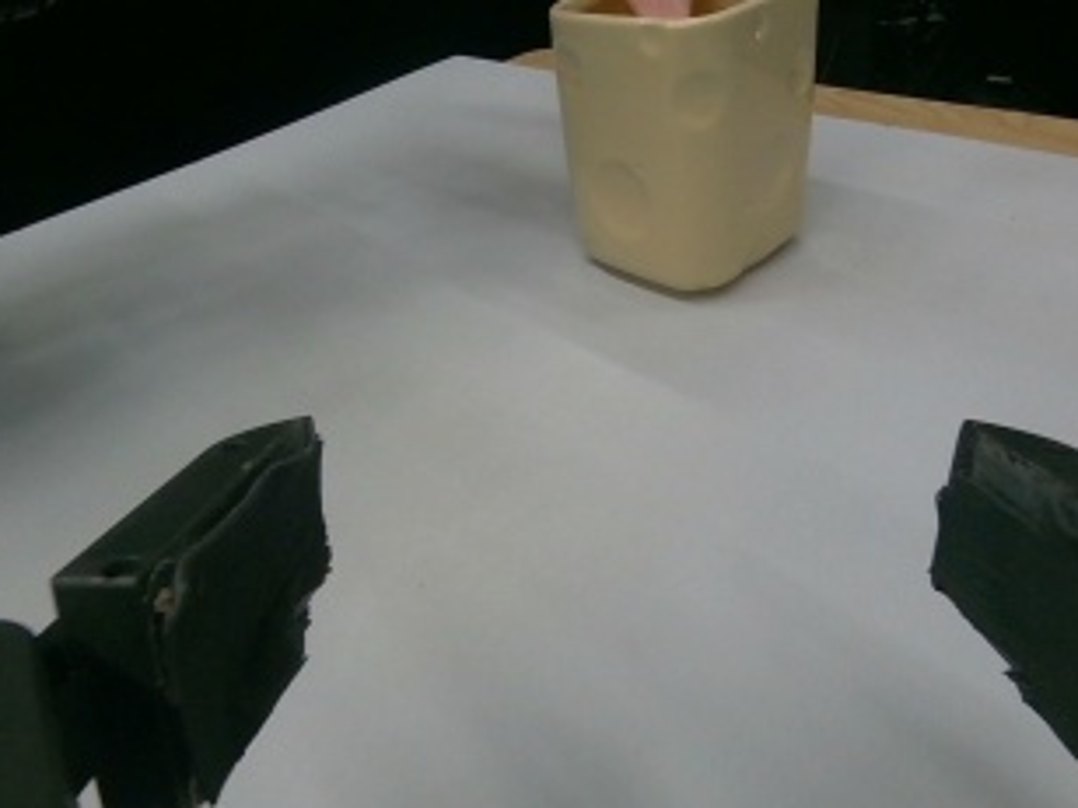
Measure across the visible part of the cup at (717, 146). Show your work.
Actual size ≈ 9.7 cm
Edges: (565, 146), (806, 146)
Apparent size = 806 − 565 = 241 px
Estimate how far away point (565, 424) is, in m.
0.272
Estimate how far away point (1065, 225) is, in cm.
32.3
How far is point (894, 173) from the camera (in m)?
0.381
